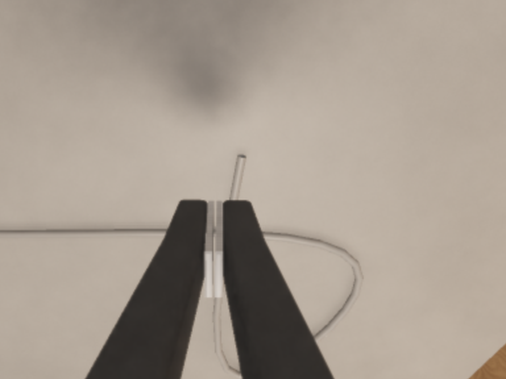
Q1. Align with the spot at pixel 82,3: left or right?
A1. left

Q2. How far does the arm still need to advance before the fingertips are even with the spot at pixel 82,3?
A2. 7.2 cm

